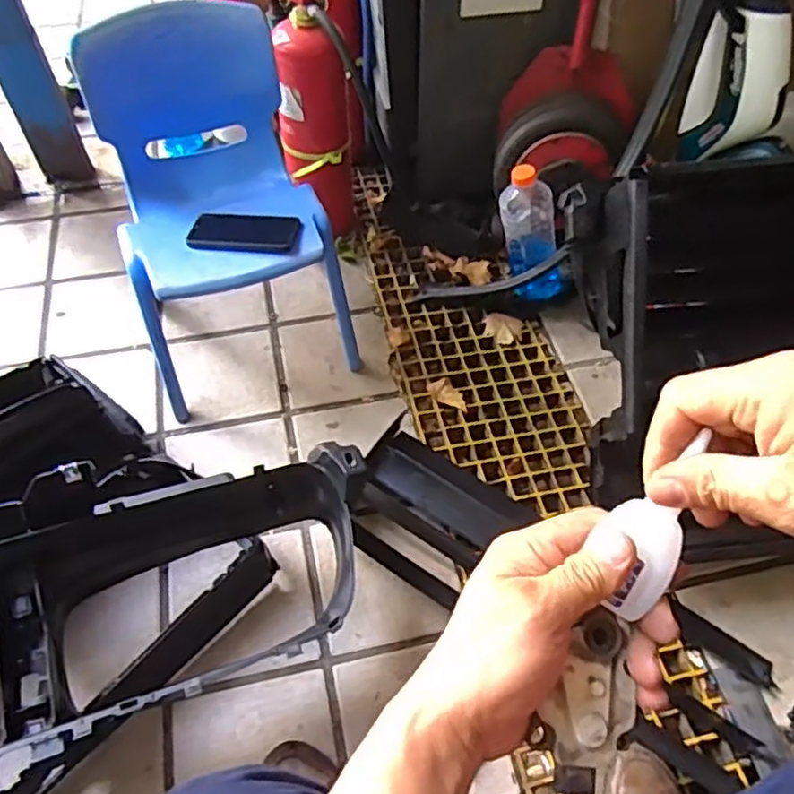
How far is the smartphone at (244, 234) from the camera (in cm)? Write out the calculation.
Opposite edges: (190, 230), (299, 237)
Physical span across the line of sight ~ 16.8 cm
Span in pixels = sqrt((299 - 190)**2 + (237 - 230)**2) = 109 px
Focal length ~ 680 px
Distance from the camera = focal length * physical span / span in pixels = 680 * 16.8 / 109 = 104.8 cm
